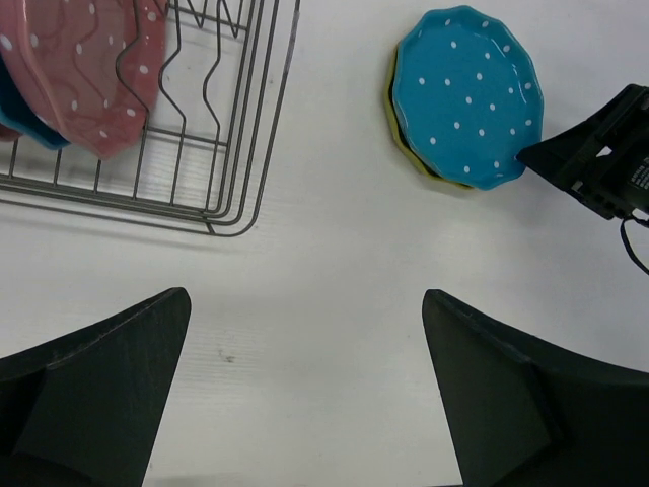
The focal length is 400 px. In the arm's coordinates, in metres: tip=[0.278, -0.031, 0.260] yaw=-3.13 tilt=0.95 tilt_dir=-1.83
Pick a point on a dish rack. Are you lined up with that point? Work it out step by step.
Dish rack: pixel (195, 172)
Where the gripper would land if lowered vertically: (228, 271)
Gap right in the picture ≈ -0.032 m
Gap up in the picture ≈ 0.092 m
Picture right, in the arm's axes = (cos(yaw), sin(yaw)) = (cos(-3.13), sin(-3.13)) = (-1.000, -0.012)
Picture up, in the arm's axes = (-sin(yaw), cos(yaw)) = (0.012, -1.000)
Move = gap right × picture right + gap up × picture up = -0.032 × (-1.000, -0.012) + 0.092 × (0.012, -1.000) = (0.033, -0.092) m
Target = tip + move = (0.278, -0.031) + (0.033, -0.092) = (0.311, -0.123) m
Distance to move = √(0.033² + (-0.092)²) = 0.098 m
Lined up (within 0.02 m)? 0.098 ≥ 0.02, so no
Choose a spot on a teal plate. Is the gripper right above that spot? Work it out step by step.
Teal plate: pixel (467, 95)
Where the gripper would land if lowered vertically: (228, 271)
Gap right in the picture ≈ 0.250 m
Gap up in the picture ≈ 0.190 m
Picture right, in the arm's axes = (cos(yaw), sin(yaw)) = (cos(-3.13), sin(-3.13)) = (-1.000, -0.012)
Picture up, in the arm's axes = (-sin(yaw), cos(yaw)) = (0.012, -1.000)
Move = gap right × picture right + gap up × picture up = 0.250 × (-1.000, -0.012) + 0.190 × (0.012, -1.000) = (-0.248, -0.193) m
Target = tip + move = (0.278, -0.031) + (-0.248, -0.193) = (0.030, -0.224) m
Distance to move = √((-0.248)² + (-0.193)²) = 0.314 m
Lined up (within 0.02 m)? 0.314 ≥ 0.02, so no
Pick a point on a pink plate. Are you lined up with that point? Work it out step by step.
Pink plate: pixel (62, 48)
Where the gripper would land if lowered vertically: (228, 271)
Gap right in the picture ≈ -0.107 m
Gap up in the picture ≈ 0.130 m
Picture right, in the arm's axes = (cos(yaw), sin(yaw)) = (cos(-3.13), sin(-3.13)) = (-1.000, -0.012)
Picture up, in the arm's axes = (-sin(yaw), cos(yaw)) = (0.012, -1.000)
Move = gap right × picture right + gap up × picture up = -0.107 × (-1.000, -0.012) + 0.130 × (0.012, -1.000) = (0.109, -0.129) m
Target = tip + move = (0.278, -0.031) + (0.109, -0.129) = (0.387, -0.160) m
Distance to move = √(0.109² + (-0.129)²) = 0.169 m
Lined up (within 0.02 m)? 0.169 ≥ 0.02, so no
